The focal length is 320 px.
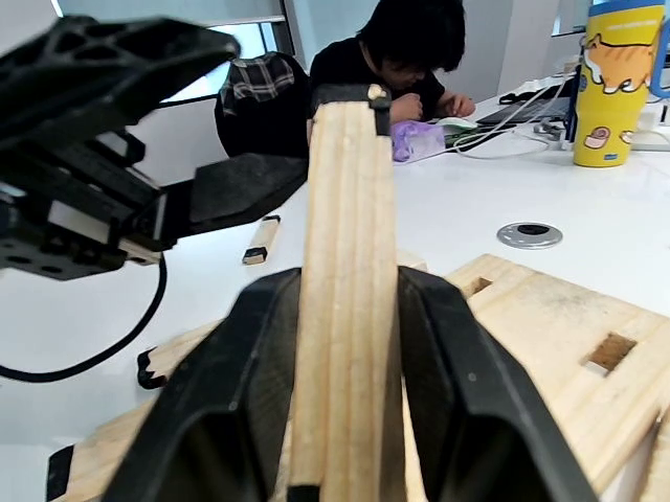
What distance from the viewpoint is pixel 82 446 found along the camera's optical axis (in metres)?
0.179

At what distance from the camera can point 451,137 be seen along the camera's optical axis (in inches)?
31.01

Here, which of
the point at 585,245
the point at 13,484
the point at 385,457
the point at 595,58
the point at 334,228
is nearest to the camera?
the point at 385,457

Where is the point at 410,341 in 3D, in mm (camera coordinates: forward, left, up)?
(78, -18, -18)

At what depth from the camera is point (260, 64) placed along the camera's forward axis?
1.168 meters

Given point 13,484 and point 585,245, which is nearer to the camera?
point 13,484

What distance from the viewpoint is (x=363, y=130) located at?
111mm

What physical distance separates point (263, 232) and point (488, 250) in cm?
28.0

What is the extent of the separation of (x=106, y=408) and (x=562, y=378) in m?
0.285

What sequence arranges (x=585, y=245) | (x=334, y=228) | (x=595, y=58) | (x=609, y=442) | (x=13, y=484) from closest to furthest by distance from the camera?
(x=334, y=228) < (x=609, y=442) < (x=13, y=484) < (x=585, y=245) < (x=595, y=58)

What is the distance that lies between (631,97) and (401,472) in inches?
22.46

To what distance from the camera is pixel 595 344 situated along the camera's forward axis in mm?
171

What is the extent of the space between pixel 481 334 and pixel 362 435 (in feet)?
0.120

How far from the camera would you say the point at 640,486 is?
0.406ft

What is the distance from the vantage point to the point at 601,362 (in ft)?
0.575

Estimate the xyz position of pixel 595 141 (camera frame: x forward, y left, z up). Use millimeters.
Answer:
(459, -371, 180)

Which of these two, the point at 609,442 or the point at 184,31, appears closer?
the point at 184,31

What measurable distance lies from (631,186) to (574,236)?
0.550 ft

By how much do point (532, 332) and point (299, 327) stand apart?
0.162 metres

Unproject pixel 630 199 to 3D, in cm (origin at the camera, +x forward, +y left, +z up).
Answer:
(36.2, -33.4, 7.6)

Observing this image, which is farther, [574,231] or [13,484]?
[574,231]

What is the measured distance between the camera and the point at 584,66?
438 mm

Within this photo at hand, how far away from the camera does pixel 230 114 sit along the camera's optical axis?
1092mm
